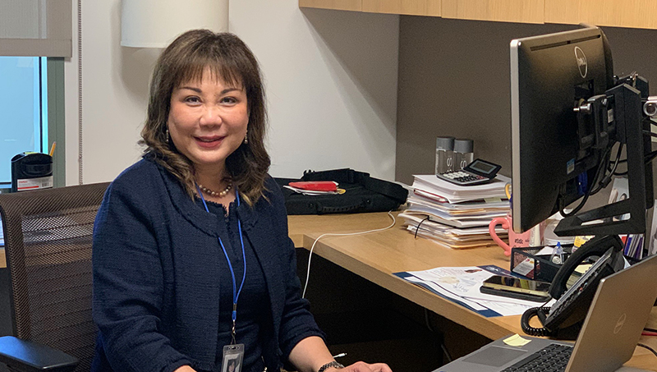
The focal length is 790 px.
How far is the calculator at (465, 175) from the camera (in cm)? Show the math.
Edge pixels: (436, 175), (501, 167)
Real size ≈ 19.5 cm
Size in the image = √((501 - 436)² + (175 - 167)²) = 65 px
Depth = focal length × real size / size in the image = 790 × 19.5 / 65 = 237.0 cm
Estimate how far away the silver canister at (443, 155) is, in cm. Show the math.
Edge pixels: (445, 136), (442, 173)
Real size ≈ 13.2 cm
Size in the image = √((445 - 442)² + (173 - 136)²) = 37 px
Depth = focal length × real size / size in the image = 790 × 13.2 / 37 = 281.8 cm
